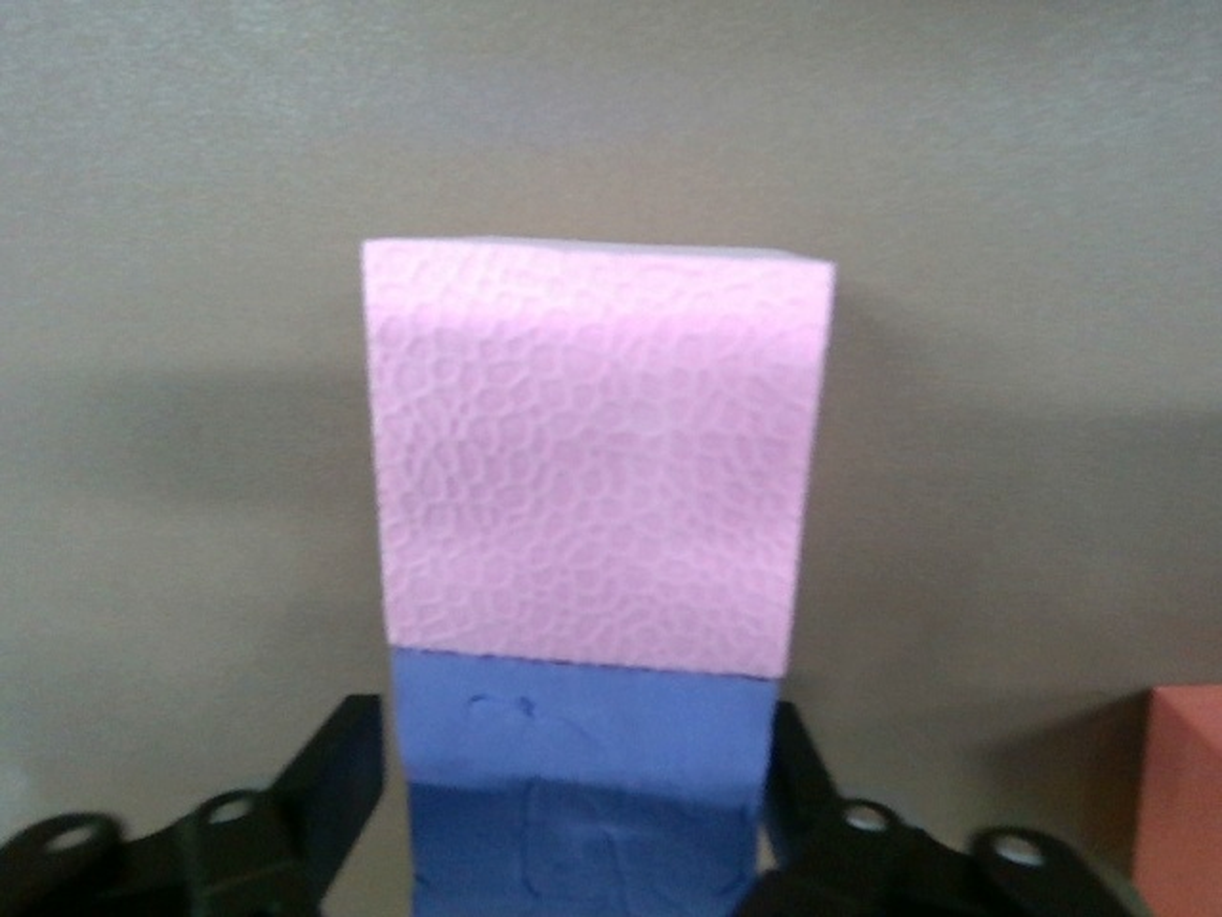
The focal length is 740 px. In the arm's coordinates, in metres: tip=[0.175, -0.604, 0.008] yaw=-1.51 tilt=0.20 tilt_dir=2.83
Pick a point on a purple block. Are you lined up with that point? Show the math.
Purple block: at (602, 459)
Spot straight below the gripper: (570, 746)
Error right in the picture ≈ 0.013 m
Error up in the picture ≈ 0.078 m
Picture right, in the arm's axes = (cos(yaw), sin(yaw)) = (cos(-1.51), sin(-1.51)) = (0.061, -0.998)
Picture up, in the arm's axes = (-sin(yaw), cos(yaw)) = (0.998, 0.061)
Move = error right × picture right + error up × picture up = 0.013 × (0.061, -0.998) + 0.078 × (0.998, 0.061) = (0.079, -0.008) m
Goal = tip + move = (0.175, -0.604) + (0.079, -0.008) = (0.254, -0.612) m
Length of the move = √(0.079² + (-0.008)²) = 0.079 m
Lined up (within 0.02 m)? 0.079 ≥ 0.02, so no
